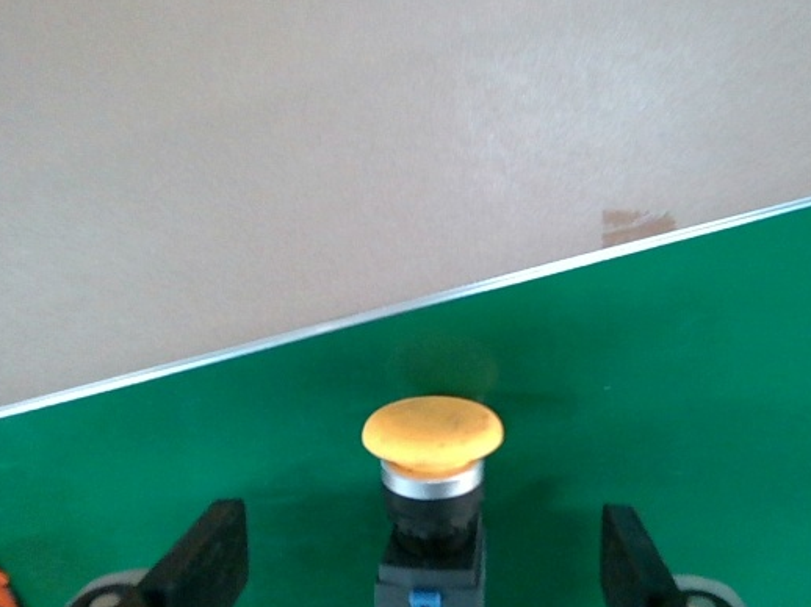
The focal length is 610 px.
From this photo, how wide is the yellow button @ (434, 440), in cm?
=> Approx. 3.8 cm
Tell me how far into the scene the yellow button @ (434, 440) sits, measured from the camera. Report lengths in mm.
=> Approx. 159 mm
